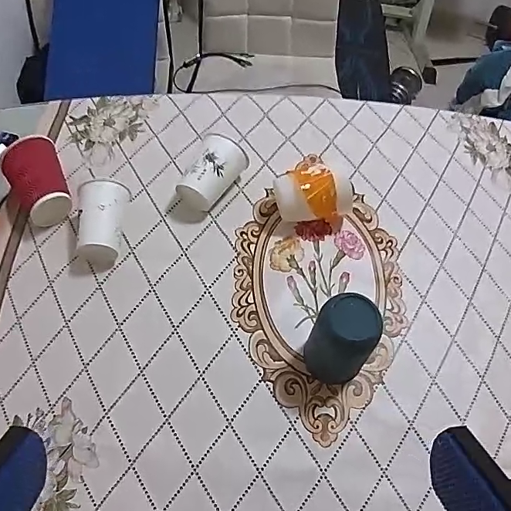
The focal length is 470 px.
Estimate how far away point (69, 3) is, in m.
1.021
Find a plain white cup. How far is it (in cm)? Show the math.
Location: (102, 219)
Edges: (90, 268), (106, 180)
Size in the image = √((106 − 90)² + (268 − 180)²) = 89 px
True size ≈ 11.2 cm
Depth = focal length × true size ÷ size in the image = 470 × 11.2 ÷ 89 = 59.1 cm
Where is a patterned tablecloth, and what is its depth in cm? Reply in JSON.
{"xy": [171, 431], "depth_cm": 48.3}
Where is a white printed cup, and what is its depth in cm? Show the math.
Location: (211, 174)
Edges: (194, 209), (232, 140)
Size in the image = √((232 − 194)² + (209 − 140)²) = 79 px
True size ≈ 10.3 cm
Depth = focal length × true size ÷ size in the image = 470 × 10.3 ÷ 79 = 61.3 cm
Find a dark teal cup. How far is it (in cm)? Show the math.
Location: (343, 339)
Edges: (313, 324), (372, 353)
Size in the image = √((372 − 313)² + (353 − 324)²) = 66 px
True size ≈ 6.3 cm
Depth = focal length × true size ÷ size in the image = 470 × 6.3 ÷ 66 = 44.9 cm
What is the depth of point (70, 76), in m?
1.073
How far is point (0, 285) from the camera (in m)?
0.566
